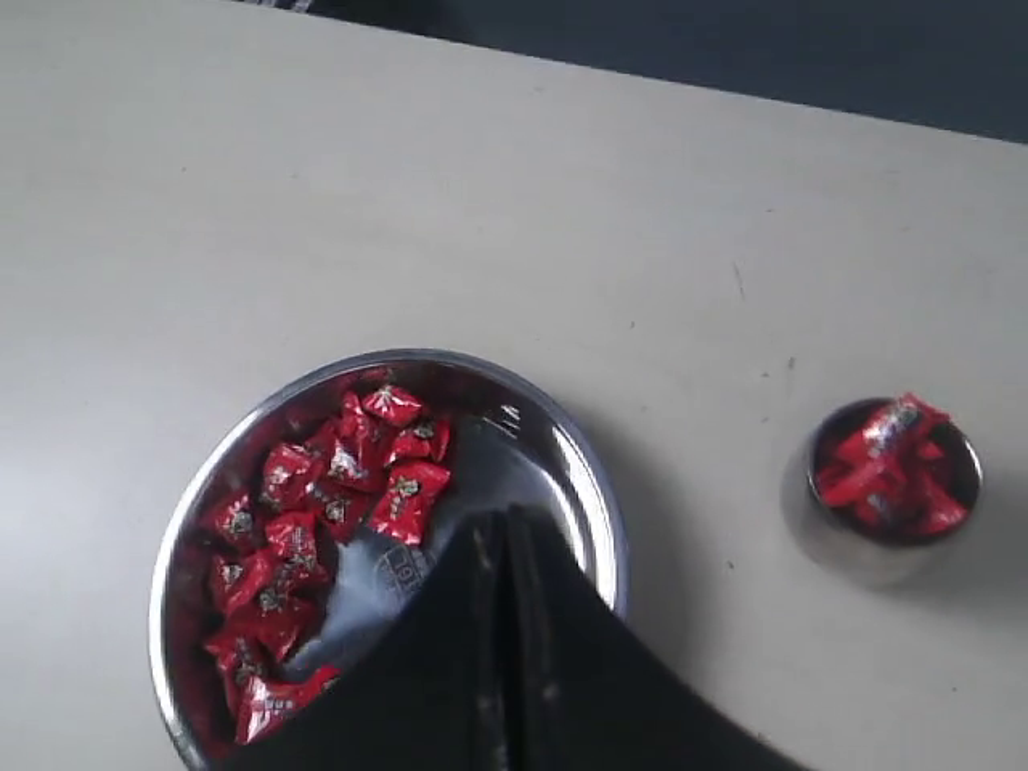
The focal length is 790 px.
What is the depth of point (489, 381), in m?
0.420
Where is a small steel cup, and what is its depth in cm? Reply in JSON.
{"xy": [872, 558], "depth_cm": 33.6}
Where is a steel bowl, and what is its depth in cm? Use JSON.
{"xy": [519, 450], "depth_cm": 43.6}
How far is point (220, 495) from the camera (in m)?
0.419
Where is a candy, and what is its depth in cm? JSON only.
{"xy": [415, 482], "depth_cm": 42.3}
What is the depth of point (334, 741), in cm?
6.2
